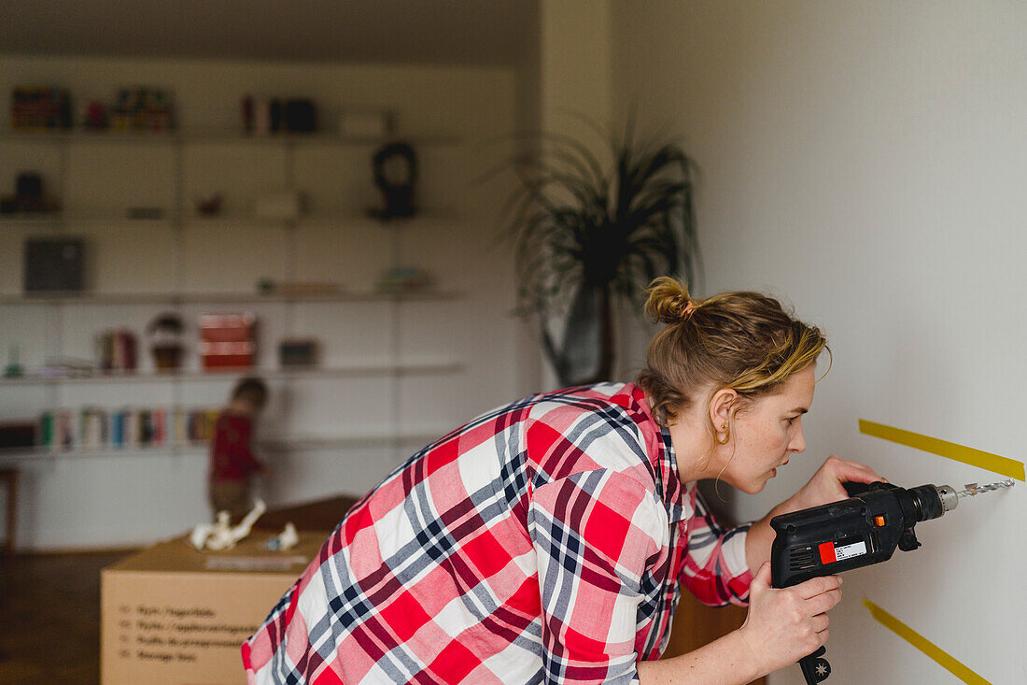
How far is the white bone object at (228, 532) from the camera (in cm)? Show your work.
Opposite edges: (192, 546), (266, 506)
Actual span ≈ 19.9 cm
Span in pixels = √((266 - 192)² + (546 - 506)²) = 84 px
Focal length ≈ 770 px
Depth = focal length · actual span / span in pixels = 770 · 19.9 / 84 = 182.4 cm
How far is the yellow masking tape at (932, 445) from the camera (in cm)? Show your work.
Opposite edges: (858, 422), (1025, 472)
Actual span ≈ 23.3 cm
Span in pixels = √((1025 - 858)² + (472 - 422)²) = 174 px
Depth = focal length · actual span / span in pixels = 770 · 23.3 / 174 = 103.1 cm
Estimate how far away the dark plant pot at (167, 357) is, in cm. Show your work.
Opposite edges: (151, 354), (183, 354)
Actual span ≈ 18.8 cm
Span in pixels = 183 - 151 = 32 px
Depth = focal length · actual span / span in pixels = 770 · 18.8 / 32 = 452.4 cm
